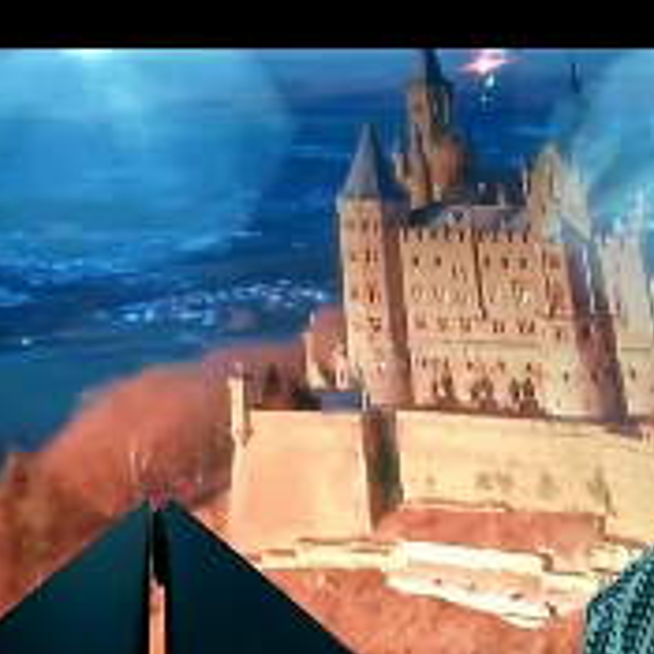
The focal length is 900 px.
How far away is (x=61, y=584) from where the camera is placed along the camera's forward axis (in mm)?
119

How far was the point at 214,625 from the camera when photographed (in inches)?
4.30

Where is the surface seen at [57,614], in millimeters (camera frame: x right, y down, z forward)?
(-34, 37, 111)

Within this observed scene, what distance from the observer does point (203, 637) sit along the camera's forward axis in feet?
0.354

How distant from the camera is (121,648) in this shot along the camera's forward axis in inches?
4.59

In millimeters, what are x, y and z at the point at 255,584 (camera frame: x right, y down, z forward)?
(-10, 35, 121)

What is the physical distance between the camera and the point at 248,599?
118 mm

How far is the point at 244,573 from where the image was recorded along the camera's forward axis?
0.125 metres

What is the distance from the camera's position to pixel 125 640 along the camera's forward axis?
119 mm

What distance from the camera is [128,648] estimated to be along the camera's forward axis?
12.2 centimetres

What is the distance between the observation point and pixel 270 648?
0.340ft
